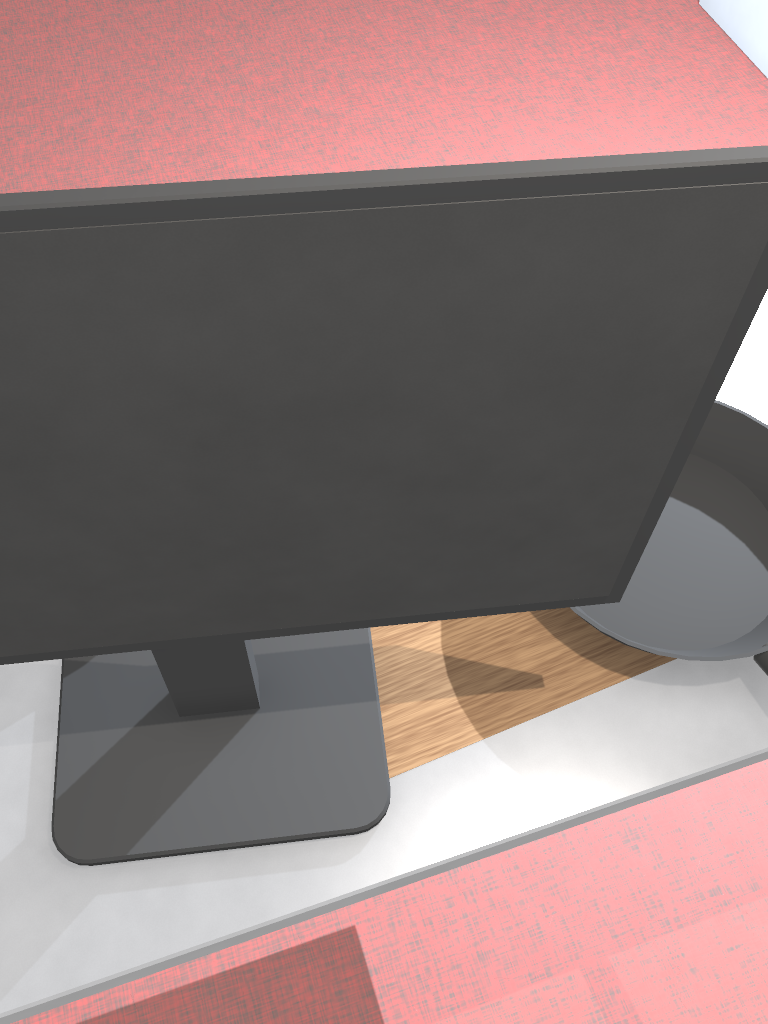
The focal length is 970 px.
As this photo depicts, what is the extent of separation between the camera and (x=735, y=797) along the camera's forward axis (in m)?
1.540

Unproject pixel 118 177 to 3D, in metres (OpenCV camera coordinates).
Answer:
(-0.641, -0.808, 2.339)

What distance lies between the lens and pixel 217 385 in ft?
1.220

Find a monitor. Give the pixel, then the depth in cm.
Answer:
(333, 452), 41.7 cm

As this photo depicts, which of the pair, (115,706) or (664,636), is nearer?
(115,706)

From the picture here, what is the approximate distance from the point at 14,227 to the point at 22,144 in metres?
2.388

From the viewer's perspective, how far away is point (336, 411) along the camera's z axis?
0.394 m

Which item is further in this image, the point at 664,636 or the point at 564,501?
the point at 664,636

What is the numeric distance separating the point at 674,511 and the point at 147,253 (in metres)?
0.557

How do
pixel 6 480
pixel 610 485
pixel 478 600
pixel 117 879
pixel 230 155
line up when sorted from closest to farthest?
pixel 6 480 → pixel 610 485 → pixel 478 600 → pixel 117 879 → pixel 230 155

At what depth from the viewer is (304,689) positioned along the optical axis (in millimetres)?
676

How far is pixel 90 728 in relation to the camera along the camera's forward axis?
25.90 inches

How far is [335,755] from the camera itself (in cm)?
65.1

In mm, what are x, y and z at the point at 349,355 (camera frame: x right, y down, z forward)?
(-13, -59, 367)

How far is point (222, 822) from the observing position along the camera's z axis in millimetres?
625

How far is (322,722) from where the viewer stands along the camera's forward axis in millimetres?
663

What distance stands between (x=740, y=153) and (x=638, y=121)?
7.934 feet

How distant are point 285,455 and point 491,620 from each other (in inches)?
13.58
